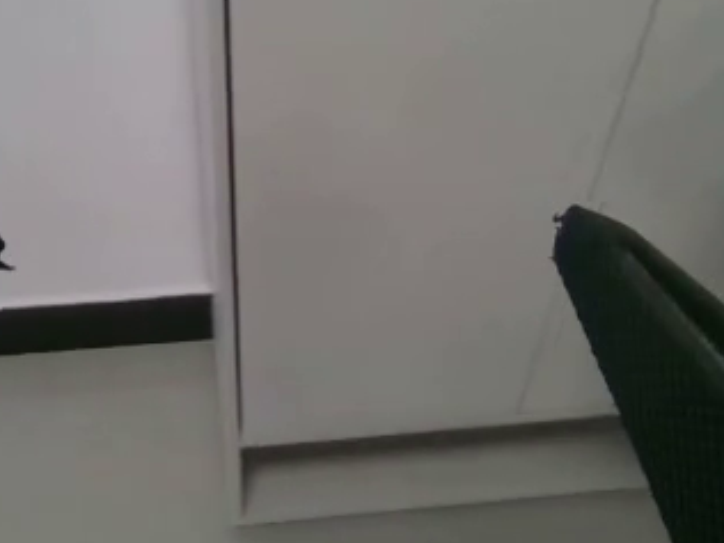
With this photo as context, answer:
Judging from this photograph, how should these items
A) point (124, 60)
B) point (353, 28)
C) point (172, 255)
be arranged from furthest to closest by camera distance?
1. point (172, 255)
2. point (124, 60)
3. point (353, 28)

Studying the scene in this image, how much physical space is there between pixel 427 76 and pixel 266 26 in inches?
3.40

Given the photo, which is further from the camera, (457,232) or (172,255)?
(172,255)

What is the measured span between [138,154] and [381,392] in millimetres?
289

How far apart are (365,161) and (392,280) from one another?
0.304 feet

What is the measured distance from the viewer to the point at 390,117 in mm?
389

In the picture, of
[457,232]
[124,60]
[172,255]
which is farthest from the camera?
[172,255]

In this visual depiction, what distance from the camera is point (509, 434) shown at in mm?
708

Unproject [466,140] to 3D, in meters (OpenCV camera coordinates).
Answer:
(0.052, -0.069, 0.413)

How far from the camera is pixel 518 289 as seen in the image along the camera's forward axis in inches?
19.78

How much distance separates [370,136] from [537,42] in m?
0.09

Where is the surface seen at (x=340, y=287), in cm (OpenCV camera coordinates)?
(-1.6, 0.9, 46.1)

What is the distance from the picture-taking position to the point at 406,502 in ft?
2.16

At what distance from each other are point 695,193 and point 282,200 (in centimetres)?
24.1

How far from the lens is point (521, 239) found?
1.550 ft

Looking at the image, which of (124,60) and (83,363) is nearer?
(124,60)

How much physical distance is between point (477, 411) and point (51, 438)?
0.38 meters

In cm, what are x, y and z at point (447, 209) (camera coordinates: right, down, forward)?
(4.5, -3.5, 44.2)

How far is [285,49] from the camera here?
348mm

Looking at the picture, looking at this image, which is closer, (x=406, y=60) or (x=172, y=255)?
(x=406, y=60)

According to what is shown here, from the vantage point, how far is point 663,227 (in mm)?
488

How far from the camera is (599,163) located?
446 millimetres

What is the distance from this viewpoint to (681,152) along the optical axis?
0.45 m
